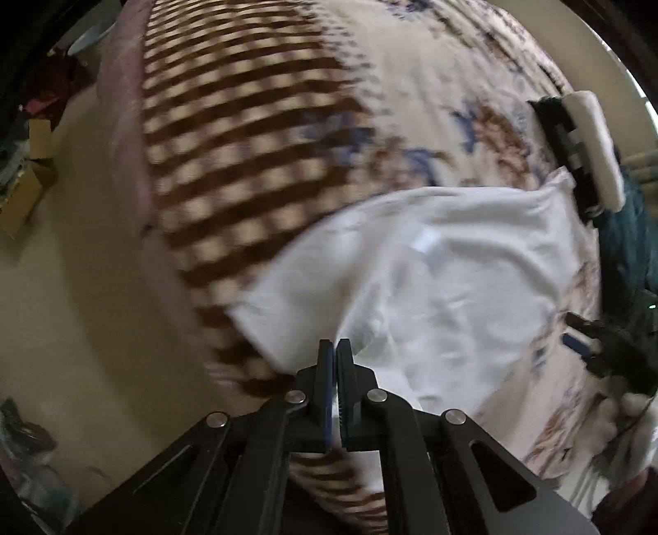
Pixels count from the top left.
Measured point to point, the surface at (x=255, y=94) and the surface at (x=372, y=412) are 21.3 cm apart.
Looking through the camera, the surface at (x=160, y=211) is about 14.2 cm away.
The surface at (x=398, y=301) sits 17.2 cm from the camera.
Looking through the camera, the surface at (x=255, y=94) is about 15.0 cm away.
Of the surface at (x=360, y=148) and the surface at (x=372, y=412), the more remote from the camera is the surface at (x=360, y=148).
